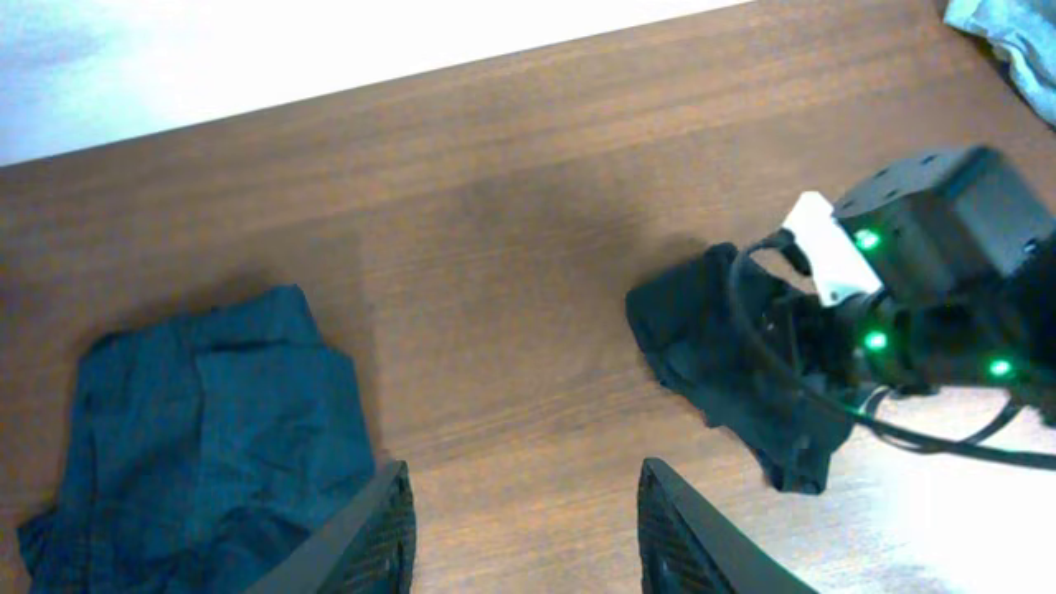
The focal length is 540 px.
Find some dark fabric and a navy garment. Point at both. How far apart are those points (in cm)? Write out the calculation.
Dark fabric: at (698, 360), depth: about 47.9 cm
Navy garment: at (218, 461), depth: about 46.8 cm
Gap in the image plane: about 43.4 cm
Depth gap = 47.9 - 46.8 = 1.1 cm
Distance = sqrt(gap in the image plane^2 + depth gap^2) = sqrt(43.4^2 + 1.1^2) = 43.4 cm
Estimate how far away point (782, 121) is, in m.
0.572
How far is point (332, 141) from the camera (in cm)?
58.8
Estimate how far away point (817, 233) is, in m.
0.352
